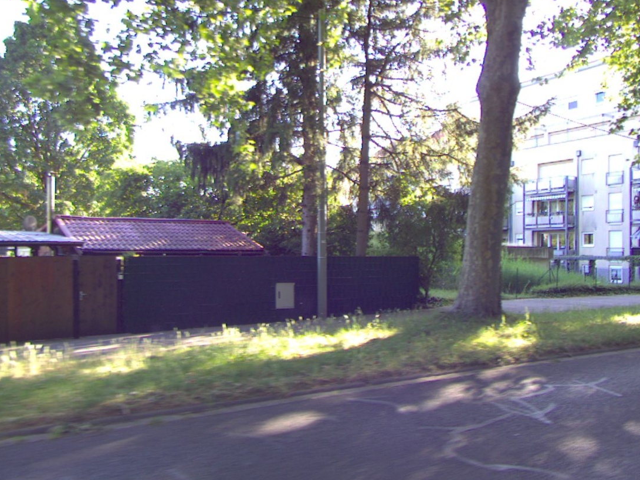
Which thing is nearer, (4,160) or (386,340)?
(386,340)

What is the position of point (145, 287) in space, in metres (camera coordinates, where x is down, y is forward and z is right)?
(1.12, 13.83, -4.30)

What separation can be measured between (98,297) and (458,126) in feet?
37.7

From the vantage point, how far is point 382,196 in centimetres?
2251

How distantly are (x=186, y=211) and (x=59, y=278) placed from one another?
9775 millimetres

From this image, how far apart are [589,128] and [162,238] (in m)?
42.1

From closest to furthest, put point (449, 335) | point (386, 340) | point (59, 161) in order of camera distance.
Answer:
point (386, 340), point (449, 335), point (59, 161)

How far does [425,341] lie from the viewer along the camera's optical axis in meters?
8.25

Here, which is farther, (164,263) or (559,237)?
(559,237)

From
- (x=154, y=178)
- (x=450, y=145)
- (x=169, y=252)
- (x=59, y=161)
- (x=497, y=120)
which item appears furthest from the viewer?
(x=59, y=161)

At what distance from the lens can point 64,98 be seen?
27.6 feet

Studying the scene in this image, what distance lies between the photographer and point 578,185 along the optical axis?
47.7 m

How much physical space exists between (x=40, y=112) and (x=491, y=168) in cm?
2737

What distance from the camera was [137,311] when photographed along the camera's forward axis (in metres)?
13.7

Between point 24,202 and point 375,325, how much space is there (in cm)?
2621

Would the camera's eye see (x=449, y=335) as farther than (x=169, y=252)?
No

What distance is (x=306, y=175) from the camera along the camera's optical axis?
61.7ft

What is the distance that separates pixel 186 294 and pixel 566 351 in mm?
9104

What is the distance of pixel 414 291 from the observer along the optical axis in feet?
62.9

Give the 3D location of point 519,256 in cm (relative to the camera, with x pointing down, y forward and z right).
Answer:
(76, 2818, 927)

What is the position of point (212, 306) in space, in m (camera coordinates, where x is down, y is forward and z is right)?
(1.66, 14.82, -2.83)

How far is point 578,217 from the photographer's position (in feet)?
156

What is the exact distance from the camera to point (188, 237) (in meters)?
17.8
